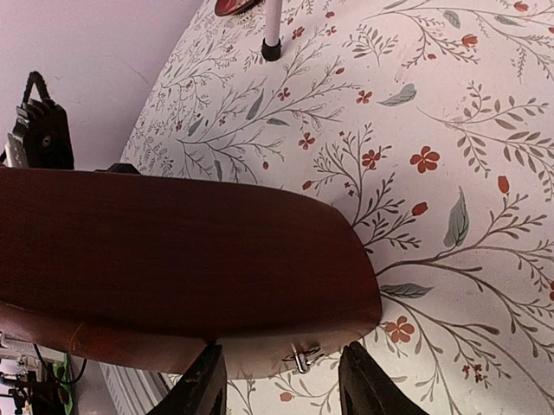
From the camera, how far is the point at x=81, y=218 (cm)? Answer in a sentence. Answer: The distance from the camera to the point at x=81, y=218 comes out to 8.3 centimetres.
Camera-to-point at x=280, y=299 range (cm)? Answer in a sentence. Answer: The camera depth at the point at x=280, y=299 is 10.9 centimetres.
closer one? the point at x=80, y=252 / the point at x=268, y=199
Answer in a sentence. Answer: Comparing how far the point at x=80, y=252 and the point at x=268, y=199 are from the camera, the nearer is the point at x=80, y=252.
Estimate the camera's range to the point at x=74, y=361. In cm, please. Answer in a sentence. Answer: From where the picture was taken, the point at x=74, y=361 is about 51.7 centimetres away.
